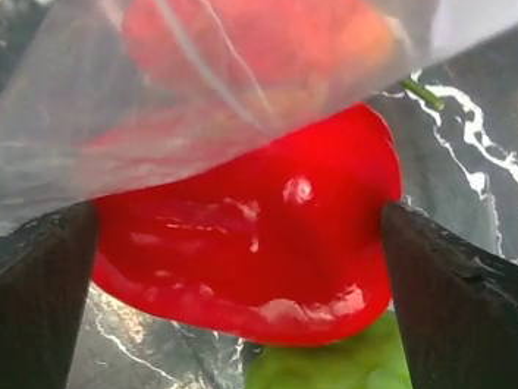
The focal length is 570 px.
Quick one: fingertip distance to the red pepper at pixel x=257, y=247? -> 1.1 cm
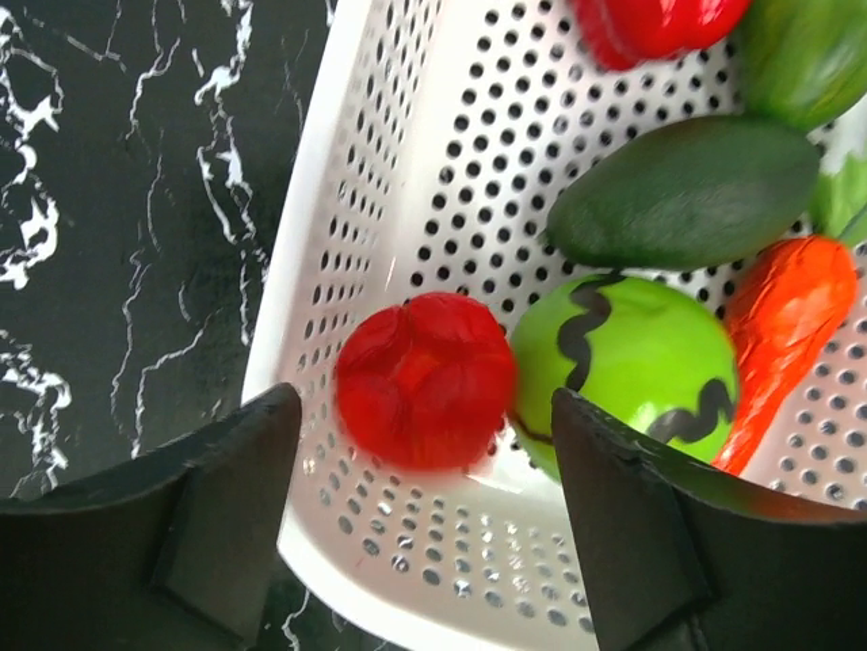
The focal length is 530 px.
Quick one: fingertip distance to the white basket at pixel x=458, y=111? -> 14.2 cm
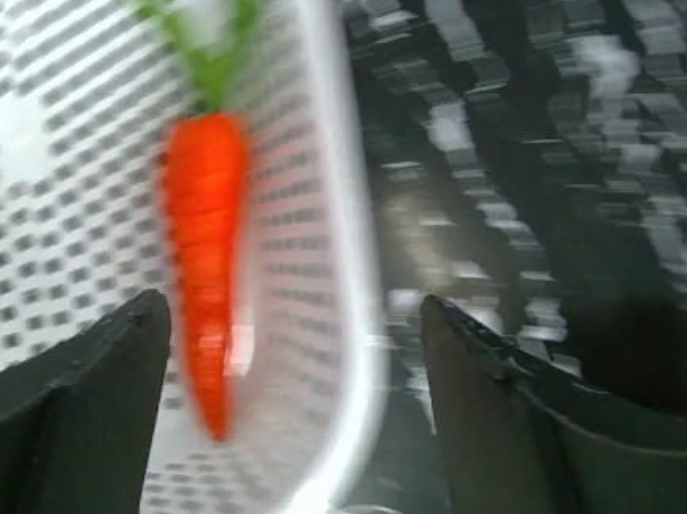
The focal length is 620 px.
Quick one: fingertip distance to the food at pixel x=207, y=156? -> 12.7 cm
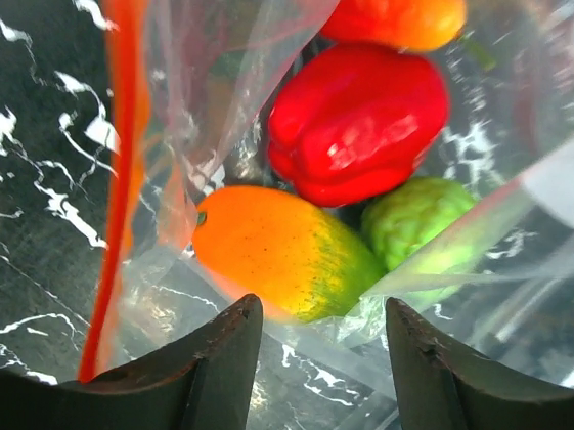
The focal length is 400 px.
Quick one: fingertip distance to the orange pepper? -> 12.8 cm
